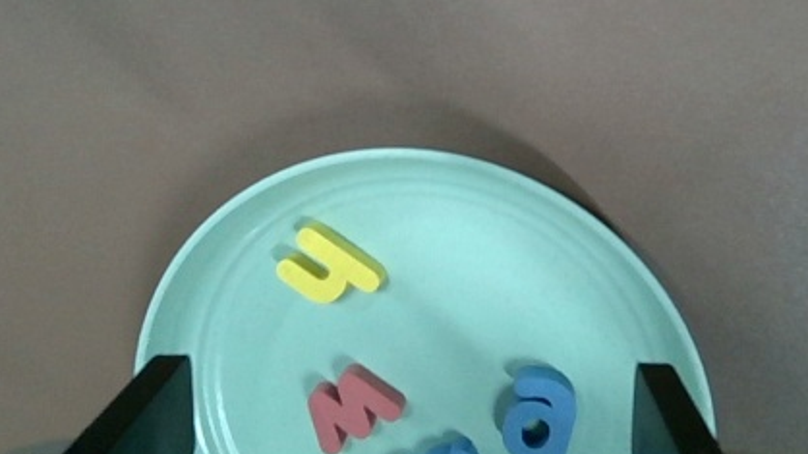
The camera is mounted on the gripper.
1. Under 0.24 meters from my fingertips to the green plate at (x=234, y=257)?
Yep
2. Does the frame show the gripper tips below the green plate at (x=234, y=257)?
Yep
